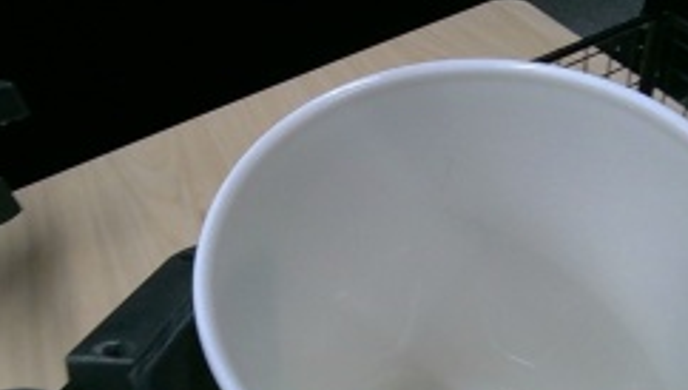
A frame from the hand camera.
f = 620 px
- Could you check if point (672, 186) is closer to the camera than 10 cm?
= yes
- At what distance from the camera does point (288, 186) appear, in centimetres? No need to be exact. Number only.
= 9
- For point (538, 380) and point (299, 172), whose distance to the camera is larger?
= point (538, 380)
- Work out how far point (382, 328) is from the camera's viewpoint. (Unit: centimetres) No need to be exact. Number only.
= 11
